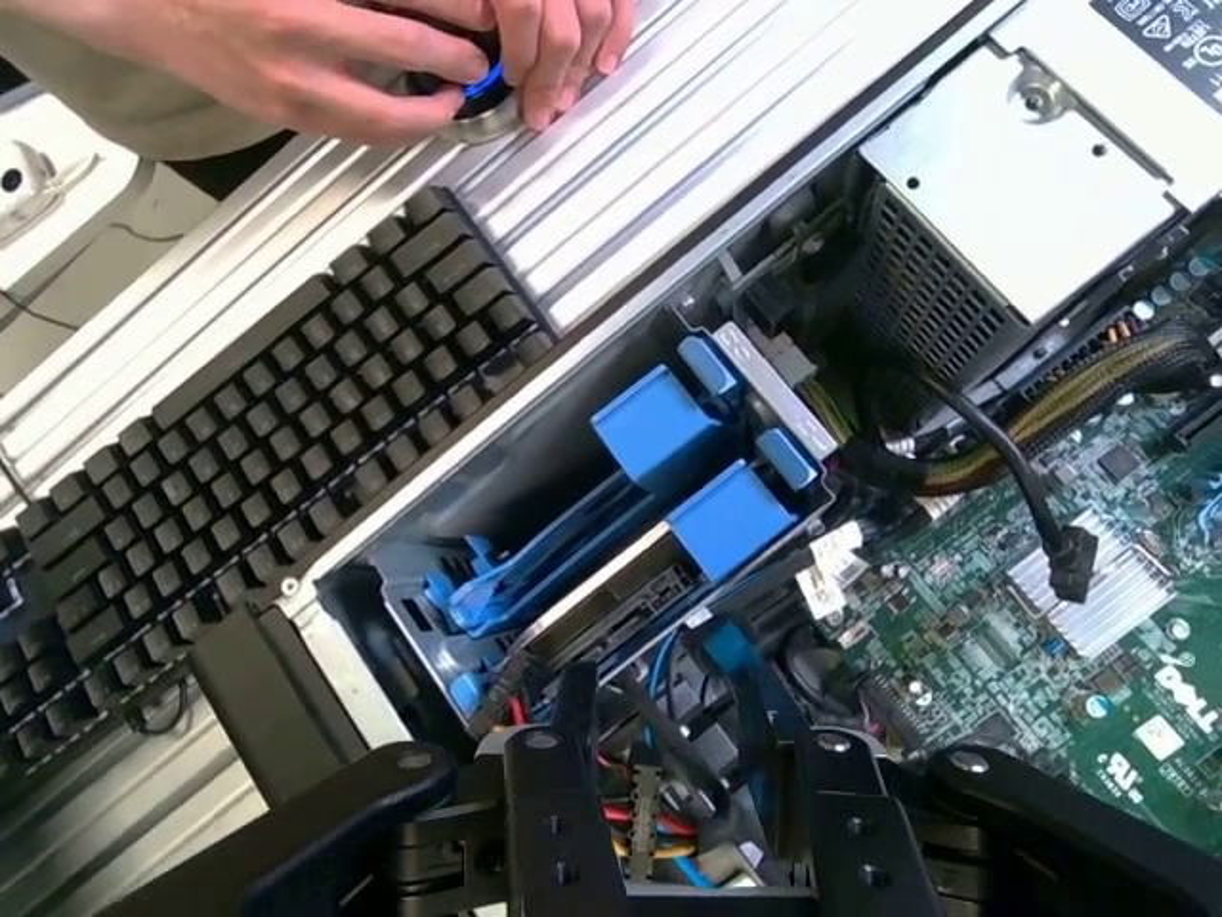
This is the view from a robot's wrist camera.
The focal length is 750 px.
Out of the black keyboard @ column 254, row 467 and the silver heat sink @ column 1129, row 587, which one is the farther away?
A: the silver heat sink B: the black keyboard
B
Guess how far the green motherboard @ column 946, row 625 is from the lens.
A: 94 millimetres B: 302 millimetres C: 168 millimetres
B
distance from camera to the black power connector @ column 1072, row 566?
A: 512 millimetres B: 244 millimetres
B
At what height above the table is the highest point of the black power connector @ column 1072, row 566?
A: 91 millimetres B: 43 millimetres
A
